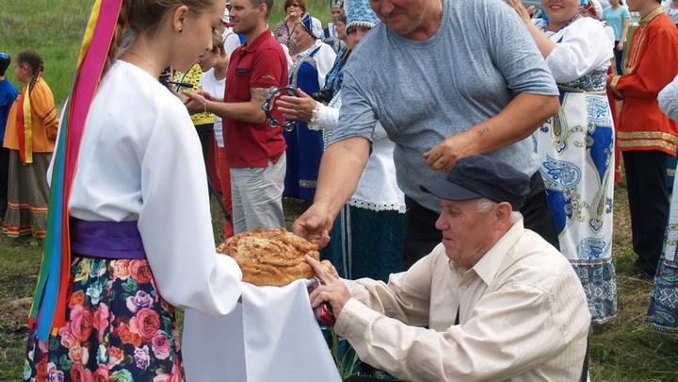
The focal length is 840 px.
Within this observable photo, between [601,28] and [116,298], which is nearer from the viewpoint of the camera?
[116,298]

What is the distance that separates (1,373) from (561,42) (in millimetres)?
3657

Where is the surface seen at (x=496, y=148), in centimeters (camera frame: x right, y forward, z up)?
(59, 313, 16)

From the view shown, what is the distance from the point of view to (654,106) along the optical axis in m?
6.09

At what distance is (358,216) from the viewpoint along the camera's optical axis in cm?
439

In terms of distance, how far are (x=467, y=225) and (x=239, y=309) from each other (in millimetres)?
771

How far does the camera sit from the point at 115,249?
7.27 ft

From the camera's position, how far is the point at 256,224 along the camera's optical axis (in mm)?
5781

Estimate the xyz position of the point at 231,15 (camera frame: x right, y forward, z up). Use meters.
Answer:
(-0.74, 5.71, 1.20)

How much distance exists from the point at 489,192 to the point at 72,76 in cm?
127

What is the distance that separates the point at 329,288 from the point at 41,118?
20.3ft

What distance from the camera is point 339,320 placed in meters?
2.54

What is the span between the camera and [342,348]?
4363 mm

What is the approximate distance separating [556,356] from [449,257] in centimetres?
46

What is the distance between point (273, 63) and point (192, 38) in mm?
3430

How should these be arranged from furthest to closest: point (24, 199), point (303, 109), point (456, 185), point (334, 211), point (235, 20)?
1. point (24, 199)
2. point (235, 20)
3. point (303, 109)
4. point (334, 211)
5. point (456, 185)

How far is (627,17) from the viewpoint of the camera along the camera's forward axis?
47.9 feet

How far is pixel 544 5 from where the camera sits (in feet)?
16.4

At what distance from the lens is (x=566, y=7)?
4883 mm

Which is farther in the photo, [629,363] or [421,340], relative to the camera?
[629,363]

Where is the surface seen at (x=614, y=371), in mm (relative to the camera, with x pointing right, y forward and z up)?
(1496, 4539, -977)

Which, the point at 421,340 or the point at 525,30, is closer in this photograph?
the point at 421,340

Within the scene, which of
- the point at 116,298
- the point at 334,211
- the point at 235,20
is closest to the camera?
the point at 116,298
